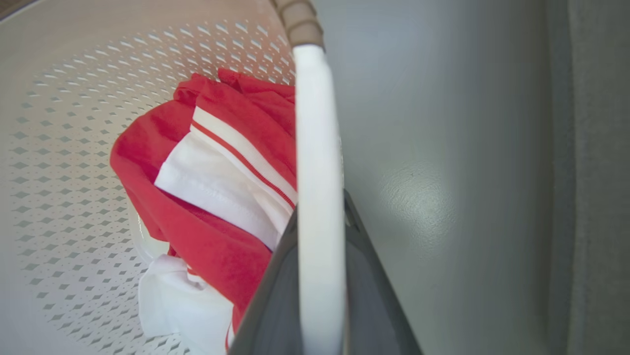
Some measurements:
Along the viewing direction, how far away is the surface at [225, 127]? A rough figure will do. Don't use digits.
One hundred sixty-nine millimetres

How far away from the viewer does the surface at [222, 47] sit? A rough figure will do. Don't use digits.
One hundred seventy-nine millimetres

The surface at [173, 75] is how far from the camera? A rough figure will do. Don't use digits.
Two hundred nine millimetres

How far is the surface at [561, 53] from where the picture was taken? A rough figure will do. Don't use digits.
One hundred thirty-seven millimetres

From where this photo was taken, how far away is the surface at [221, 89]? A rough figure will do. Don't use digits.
One hundred eighty-seven millimetres

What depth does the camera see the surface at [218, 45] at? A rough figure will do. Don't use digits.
One hundred seventy-seven millimetres

